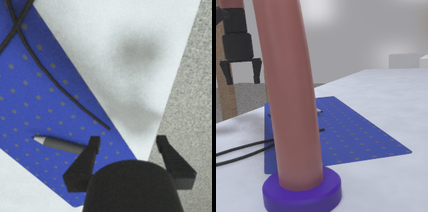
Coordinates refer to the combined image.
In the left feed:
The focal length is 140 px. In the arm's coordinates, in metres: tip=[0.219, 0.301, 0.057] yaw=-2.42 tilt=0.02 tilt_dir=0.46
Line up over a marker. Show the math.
Marker: at (59, 144)
Spot straight below the gripper: (127, 105)
Offset right in the image ≈ -0.122 m
Offset up in the image ≈ -0.069 m
Image right, in the arm's axes = (cos(yaw), sin(yaw)) = (cos(-2.42), sin(-2.42)) = (-0.751, -0.661)
Image up, in the arm's axes = (-sin(yaw), cos(yaw)) = (0.661, -0.751)
Move = offset right × image right + offset up × image up = -0.122 × (-0.751, -0.661) + (-0.069) × (0.661, -0.751) = (0.046, 0.132) m
Target = tip + move = (0.219, 0.301) + (0.046, 0.132) = (0.265, 0.433) m
Length of the move = √(0.046² + 0.132²) = 0.140 m
Lined up to begin with (within 0.02 m)? 0.140 ≥ 0.02, so no
